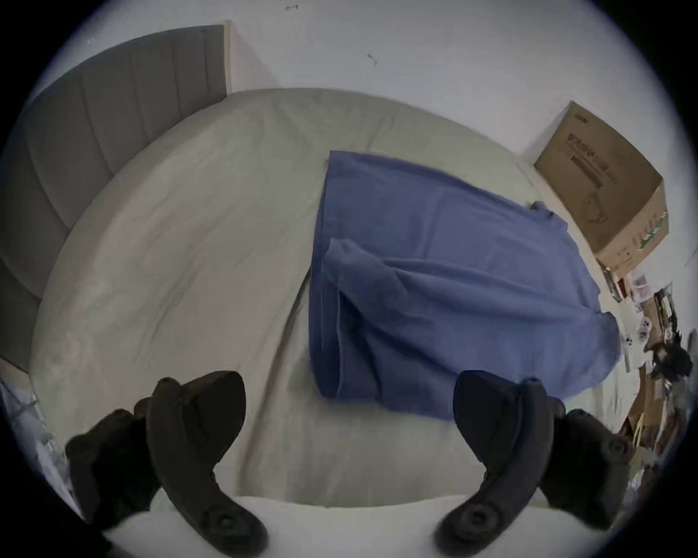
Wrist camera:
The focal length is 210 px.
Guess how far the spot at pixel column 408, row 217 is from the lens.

~23.0 cm.

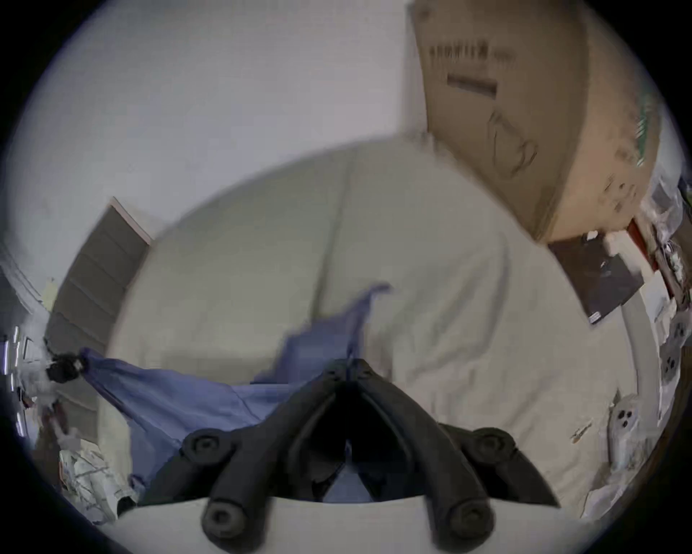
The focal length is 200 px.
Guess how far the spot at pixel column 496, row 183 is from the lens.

~31.5 cm.

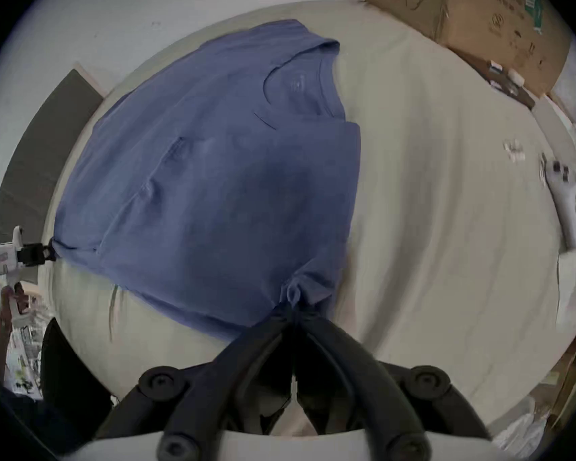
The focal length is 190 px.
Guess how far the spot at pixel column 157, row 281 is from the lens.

~13.4 cm.

